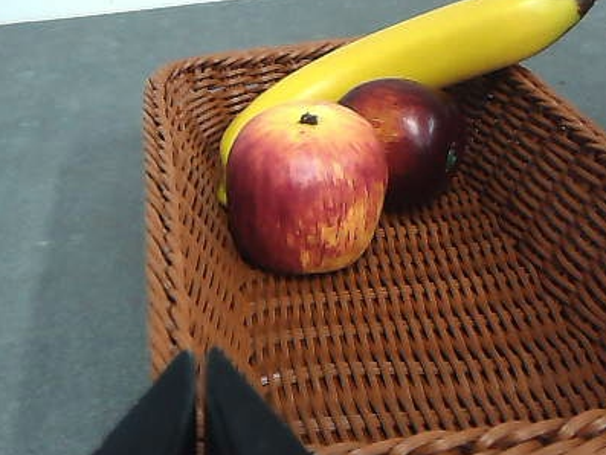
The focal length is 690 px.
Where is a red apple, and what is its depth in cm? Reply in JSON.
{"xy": [307, 185], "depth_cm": 27.4}
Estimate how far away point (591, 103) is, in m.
0.451
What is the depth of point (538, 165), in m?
0.313
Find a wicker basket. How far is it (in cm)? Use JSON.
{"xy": [205, 296], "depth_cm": 24.8}
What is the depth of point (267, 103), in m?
0.361
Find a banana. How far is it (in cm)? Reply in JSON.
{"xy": [419, 51], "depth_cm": 35.1}
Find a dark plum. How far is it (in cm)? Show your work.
Position in the image: (411, 135)
Edges: (385, 80), (436, 183)
Span in pixels = √((436 − 385)² + (183 − 80)²) = 115 px
Real span ≈ 5.5 cm
Depth = focal length × real span ÷ span in pixels = 690 × 5.5 ÷ 115 = 33.0 cm
